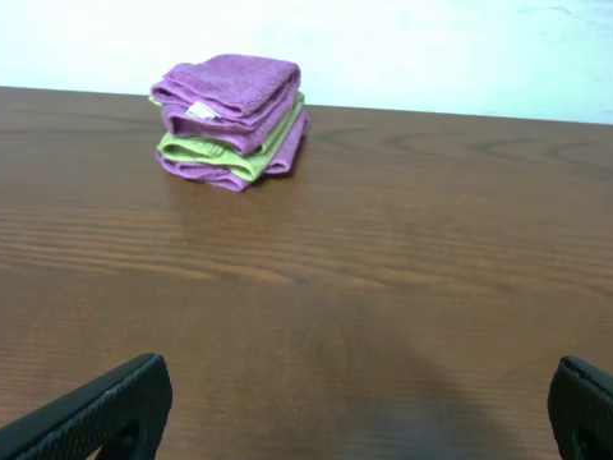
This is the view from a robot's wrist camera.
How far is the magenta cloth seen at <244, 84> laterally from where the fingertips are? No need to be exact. Should be 11 cm to the left.
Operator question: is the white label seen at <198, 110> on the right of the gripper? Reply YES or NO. NO
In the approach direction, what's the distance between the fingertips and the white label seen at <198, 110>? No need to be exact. 30 cm ahead.
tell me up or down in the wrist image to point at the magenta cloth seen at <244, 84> I'd say up.
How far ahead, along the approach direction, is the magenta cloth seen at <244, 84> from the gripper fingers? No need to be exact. 35 cm ahead.
